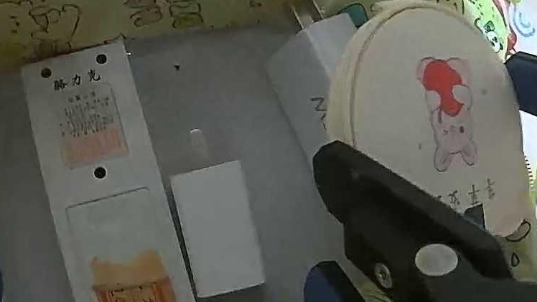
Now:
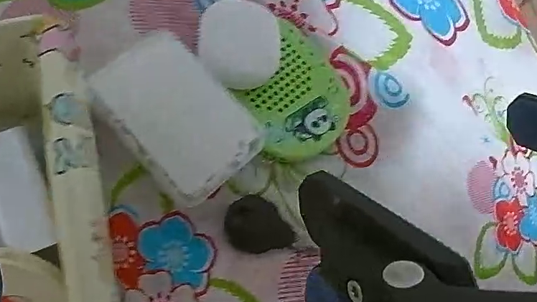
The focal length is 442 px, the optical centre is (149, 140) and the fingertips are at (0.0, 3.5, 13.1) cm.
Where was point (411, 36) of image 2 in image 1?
out of view
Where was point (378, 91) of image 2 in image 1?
[516, 22]
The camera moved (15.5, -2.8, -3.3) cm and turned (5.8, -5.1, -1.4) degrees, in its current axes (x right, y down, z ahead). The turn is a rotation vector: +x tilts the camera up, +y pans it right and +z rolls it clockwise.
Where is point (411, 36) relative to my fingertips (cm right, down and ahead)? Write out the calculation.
Same point in image 1: out of view, so can't triangulate
Depth ~ 27.1 cm
Right of the camera ~ 18.8 cm
Down from the camera ~ -7.4 cm
Offset = (right, down, depth) - fingertips = (18.8, -7.4, 27.1) - (0.0, 3.5, 13.1) = (18.8, -10.9, 14.0) cm
Between the fingers? no
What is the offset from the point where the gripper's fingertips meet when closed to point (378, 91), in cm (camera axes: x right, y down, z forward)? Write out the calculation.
Same point in image 1: (516, 22)
Lens distortion: too large to triangulate
Depth ~ 25.8 cm
Right of the camera ~ 14.8 cm
Down from the camera ~ -3.2 cm
Offset = (right, down, depth) - fingertips = (14.8, -3.2, 25.8) - (0.0, 3.5, 13.1) = (14.8, -6.7, 12.7) cm
Between the fingers? no
